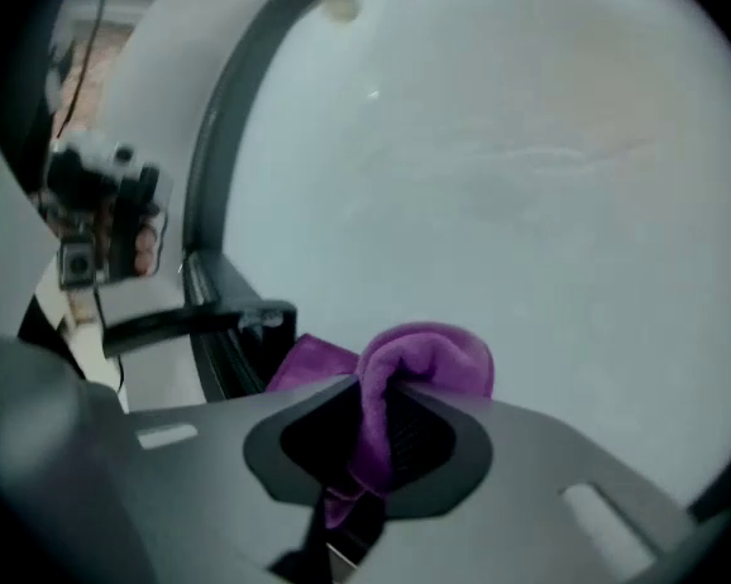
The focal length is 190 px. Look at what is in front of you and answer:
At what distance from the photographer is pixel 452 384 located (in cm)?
9.0

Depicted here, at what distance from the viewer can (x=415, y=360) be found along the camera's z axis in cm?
9.8

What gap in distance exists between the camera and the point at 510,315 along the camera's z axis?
106mm

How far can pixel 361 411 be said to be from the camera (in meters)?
0.099
